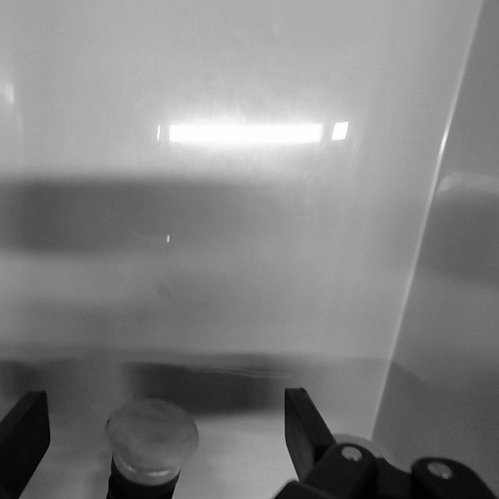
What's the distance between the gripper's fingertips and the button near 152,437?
approx 0.6 in
